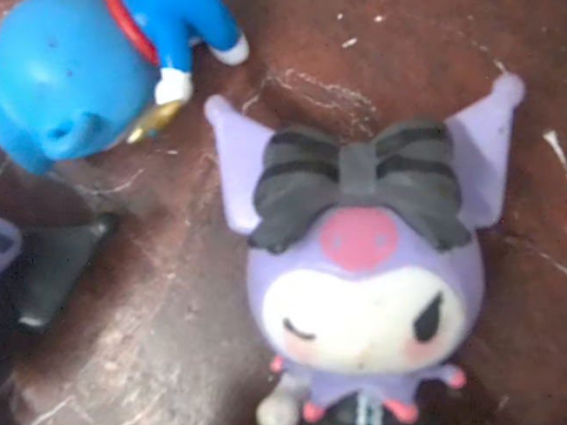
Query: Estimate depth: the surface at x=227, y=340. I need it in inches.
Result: About 4.7 in
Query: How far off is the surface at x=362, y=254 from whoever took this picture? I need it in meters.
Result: About 0.083 m
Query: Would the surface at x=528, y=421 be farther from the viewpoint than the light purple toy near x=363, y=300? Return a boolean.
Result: True
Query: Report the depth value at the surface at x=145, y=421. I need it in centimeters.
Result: About 12.1 cm
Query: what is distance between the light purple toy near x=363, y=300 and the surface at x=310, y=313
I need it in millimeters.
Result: About 8 mm
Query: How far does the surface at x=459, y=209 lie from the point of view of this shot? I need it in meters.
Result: About 0.084 m
